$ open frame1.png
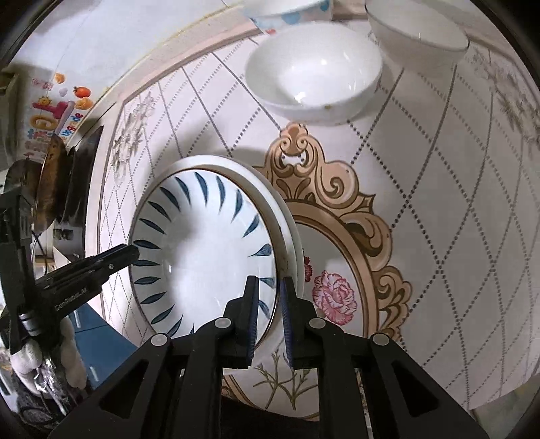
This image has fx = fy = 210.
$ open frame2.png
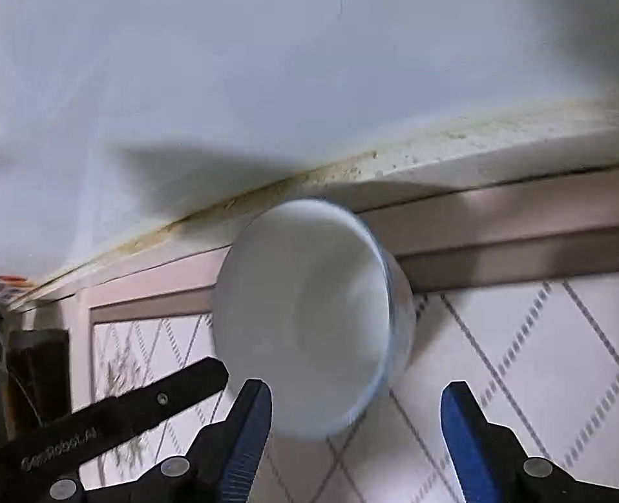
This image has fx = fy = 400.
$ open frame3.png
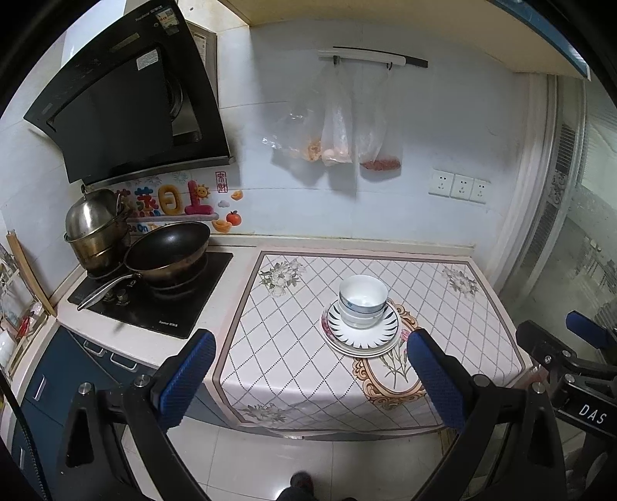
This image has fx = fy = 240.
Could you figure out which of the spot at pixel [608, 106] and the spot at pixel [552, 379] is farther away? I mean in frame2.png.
Out of the spot at pixel [608, 106] and the spot at pixel [552, 379], the one further from the camera is the spot at pixel [552, 379].
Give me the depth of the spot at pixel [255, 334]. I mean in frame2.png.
The image puts the spot at pixel [255, 334] at a depth of 9.4 in.
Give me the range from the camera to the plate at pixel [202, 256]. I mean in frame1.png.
The distance from the camera to the plate at pixel [202, 256] comes out to 7.7 in.
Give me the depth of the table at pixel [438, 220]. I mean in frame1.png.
The camera sees the table at pixel [438, 220] at a depth of 5.2 in.
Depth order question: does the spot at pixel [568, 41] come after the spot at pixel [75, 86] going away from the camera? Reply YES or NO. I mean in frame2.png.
NO
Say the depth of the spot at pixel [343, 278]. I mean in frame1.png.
The spot at pixel [343, 278] appears at a camera distance of 6.4 in.
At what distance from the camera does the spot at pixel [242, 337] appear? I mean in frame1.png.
The spot at pixel [242, 337] lies at roughly 2.6 in from the camera.
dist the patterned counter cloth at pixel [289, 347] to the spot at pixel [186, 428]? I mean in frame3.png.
The distance of the patterned counter cloth at pixel [289, 347] from the spot at pixel [186, 428] is about 40.0 in.
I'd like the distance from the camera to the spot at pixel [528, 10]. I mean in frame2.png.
The range from the camera to the spot at pixel [528, 10] is 3.5 in.
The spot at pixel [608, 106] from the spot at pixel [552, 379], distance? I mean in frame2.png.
The distance separating the spot at pixel [608, 106] and the spot at pixel [552, 379] is roughly 5.2 in.
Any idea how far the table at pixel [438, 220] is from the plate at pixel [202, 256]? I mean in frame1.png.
The real-world distance between the table at pixel [438, 220] and the plate at pixel [202, 256] is approximately 8.7 in.
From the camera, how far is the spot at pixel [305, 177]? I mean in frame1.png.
Relative to the camera, the spot at pixel [305, 177] sits at a depth of 7.0 in.
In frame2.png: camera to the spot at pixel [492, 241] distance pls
In camera coordinates, the spot at pixel [492, 241] has a depth of 7.6 in.
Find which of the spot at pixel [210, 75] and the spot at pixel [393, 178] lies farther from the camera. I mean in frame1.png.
Ranking the spot at pixel [210, 75] and the spot at pixel [393, 178] by depth, the farther comes out as the spot at pixel [210, 75].
